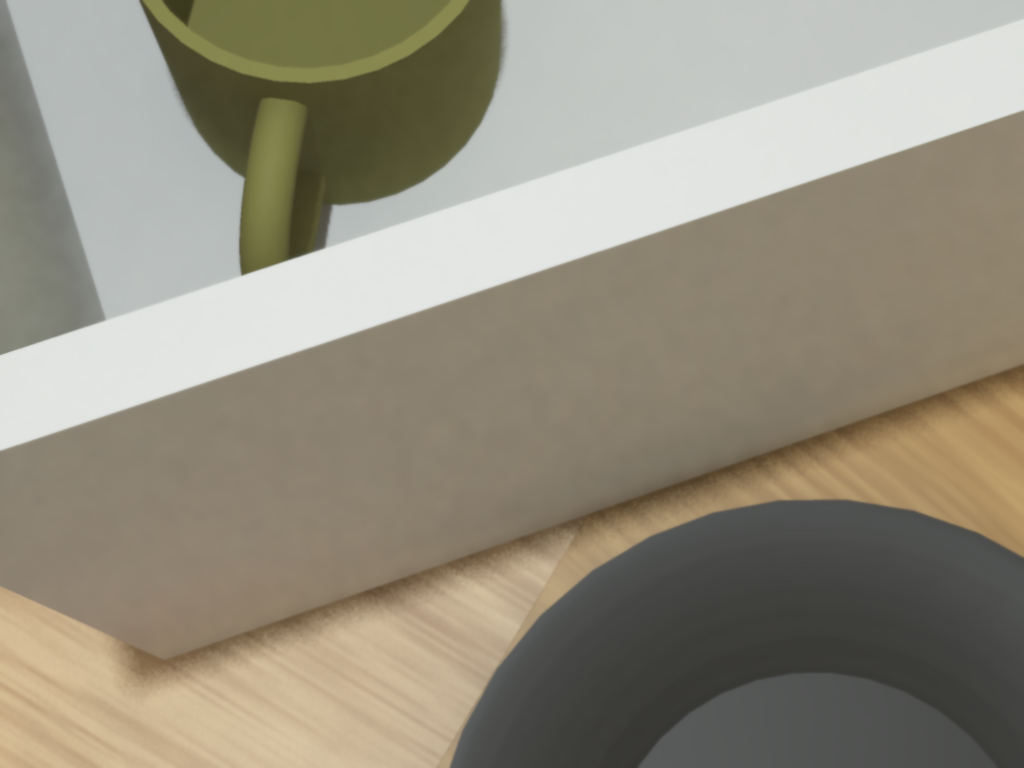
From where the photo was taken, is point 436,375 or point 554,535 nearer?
point 436,375

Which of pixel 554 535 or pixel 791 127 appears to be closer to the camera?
pixel 791 127

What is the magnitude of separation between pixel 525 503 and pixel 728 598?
0.06 m

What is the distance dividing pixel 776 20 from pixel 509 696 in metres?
0.17

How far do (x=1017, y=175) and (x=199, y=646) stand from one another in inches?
9.19

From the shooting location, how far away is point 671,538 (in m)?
0.41

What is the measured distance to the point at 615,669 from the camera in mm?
412

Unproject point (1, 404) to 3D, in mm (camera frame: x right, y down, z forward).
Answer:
(-56, 2, 209)

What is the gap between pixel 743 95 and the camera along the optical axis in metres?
0.45

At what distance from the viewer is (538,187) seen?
215 mm

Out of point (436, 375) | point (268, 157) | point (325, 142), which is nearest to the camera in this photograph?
point (436, 375)

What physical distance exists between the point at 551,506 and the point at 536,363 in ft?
0.46

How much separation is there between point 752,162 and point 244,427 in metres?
0.07

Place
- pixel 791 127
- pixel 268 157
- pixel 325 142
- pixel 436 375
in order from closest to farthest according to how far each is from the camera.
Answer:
pixel 791 127 < pixel 436 375 < pixel 268 157 < pixel 325 142

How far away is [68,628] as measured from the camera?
1.387 ft

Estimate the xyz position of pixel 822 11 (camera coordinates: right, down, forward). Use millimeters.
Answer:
(74, -88, 453)

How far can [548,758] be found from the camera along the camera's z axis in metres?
0.41

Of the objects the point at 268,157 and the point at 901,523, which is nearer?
the point at 268,157

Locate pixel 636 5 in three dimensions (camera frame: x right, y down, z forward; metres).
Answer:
(0.030, -0.090, 0.453)

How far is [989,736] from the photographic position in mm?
416

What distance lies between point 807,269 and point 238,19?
0.23m

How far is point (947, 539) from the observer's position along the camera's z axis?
415 mm

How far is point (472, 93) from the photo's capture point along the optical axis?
1.378 ft
